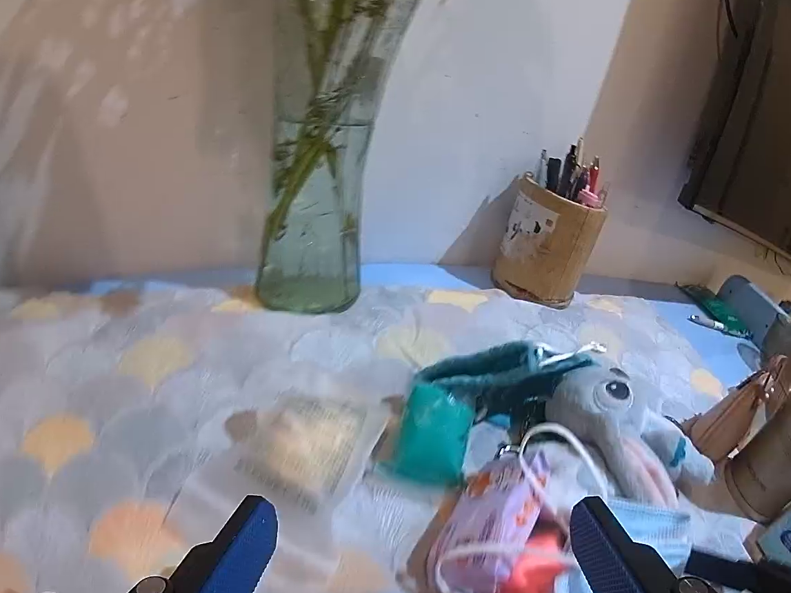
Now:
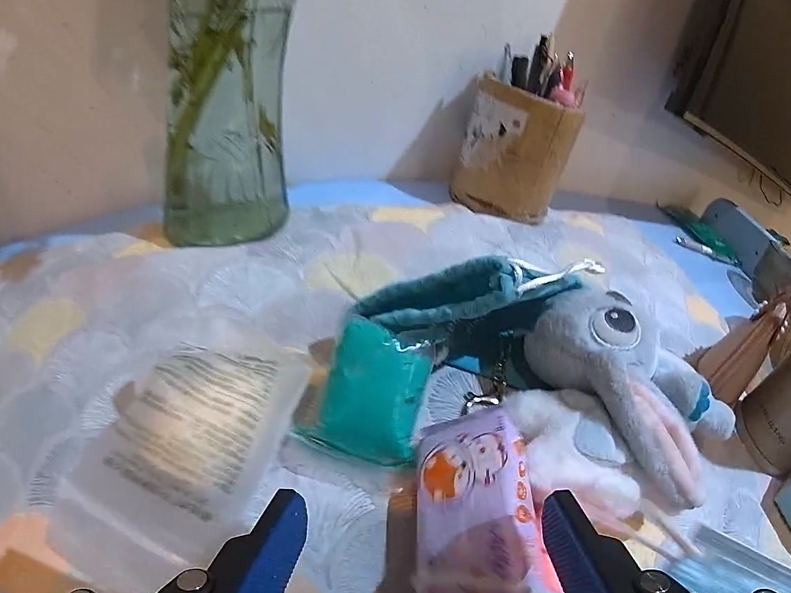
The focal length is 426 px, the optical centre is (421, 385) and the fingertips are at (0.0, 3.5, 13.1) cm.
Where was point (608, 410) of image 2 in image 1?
[604, 457]
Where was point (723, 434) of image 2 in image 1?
[703, 481]
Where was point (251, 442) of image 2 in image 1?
[346, 464]
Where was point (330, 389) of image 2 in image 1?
[403, 432]
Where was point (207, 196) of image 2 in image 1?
[294, 269]
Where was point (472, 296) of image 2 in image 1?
[507, 368]
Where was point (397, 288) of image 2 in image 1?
[454, 361]
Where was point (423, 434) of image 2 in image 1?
[466, 470]
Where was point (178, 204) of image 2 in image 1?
[269, 272]
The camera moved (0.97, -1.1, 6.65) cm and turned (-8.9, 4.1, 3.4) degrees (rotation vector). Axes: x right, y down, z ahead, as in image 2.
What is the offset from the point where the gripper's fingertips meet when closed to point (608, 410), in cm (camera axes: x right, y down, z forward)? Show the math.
Match in image 1: (604, 457)
Lens distortion: too large to triangulate
Estimated depth ≈ 16.5 cm
Right of the camera ≈ 7.8 cm
Down from the camera ≈ 1.0 cm
Offset = (right, down, depth) − fingertips = (7.8, 1.0, 16.5) − (0.0, 3.5, 13.1) = (7.8, -2.5, 3.4) cm
Between the fingers? no
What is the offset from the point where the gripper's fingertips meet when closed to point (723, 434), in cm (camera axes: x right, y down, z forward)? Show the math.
Match in image 1: (703, 481)
Lens distortion: large, but it mostly cancels out here
Corrected for the turn = (703, 481) rotated by (8.9, -4.1, -3.4) degrees = (659, 396)
Shift in x = 659 − 723 = -64 px
Pixels from centre = 659 − 421 = 238 px
Depth = (focal length × move right − pixels from centre × move ahead) / shift = (426 × 0.97 − 238 × 6.65) / (-64) = (413.22 − 1582.7) / (-64) = -1169.48 / (-64) = 18.3 cm
Right of the camera ≈ 16.0 cm
Down from the camera ≈ 2.6 cm
Offset = (right, down, depth) − fingertips = (16.0, 2.6, 18.3) − (0.0, 3.5, 13.1) = (16.0, -0.9, 5.2) cm
Between the fingers? no
